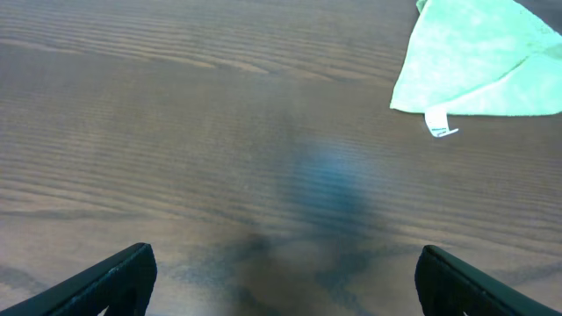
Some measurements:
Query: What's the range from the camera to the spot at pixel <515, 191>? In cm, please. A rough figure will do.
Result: About 26 cm
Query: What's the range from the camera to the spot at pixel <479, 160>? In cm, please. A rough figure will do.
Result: About 28 cm
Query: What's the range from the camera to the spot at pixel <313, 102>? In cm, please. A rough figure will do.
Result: About 31 cm
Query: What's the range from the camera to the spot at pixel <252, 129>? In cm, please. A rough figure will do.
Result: About 28 cm
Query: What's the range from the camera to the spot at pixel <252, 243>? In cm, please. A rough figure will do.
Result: About 22 cm
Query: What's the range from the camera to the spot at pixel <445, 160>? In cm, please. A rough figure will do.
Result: About 28 cm
